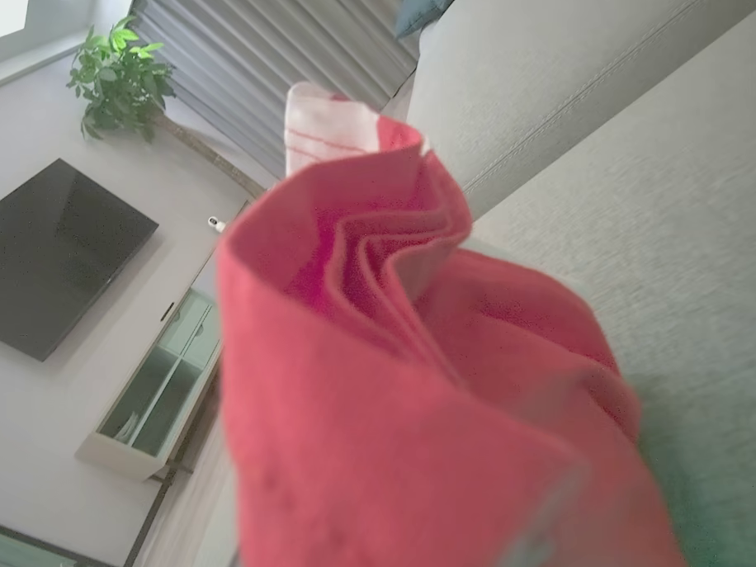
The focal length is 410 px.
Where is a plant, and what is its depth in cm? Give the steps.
Location: (120, 77)
Endpoints: (70, 74), (168, 80)
Size in pixels = √((168 - 70)² + (80 - 74)²) = 98 px
True size ≈ 69.0 cm
Depth = focal length · true size / size in pixels = 410 · 69.0 / 98 = 288.7 cm
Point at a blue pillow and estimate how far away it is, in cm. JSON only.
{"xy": [418, 19], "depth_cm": 140.1}
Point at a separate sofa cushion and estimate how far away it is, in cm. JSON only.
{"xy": [703, 211], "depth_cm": 16.3}
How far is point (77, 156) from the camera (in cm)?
275.1
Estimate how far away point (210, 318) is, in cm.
247.0
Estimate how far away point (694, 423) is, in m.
0.13
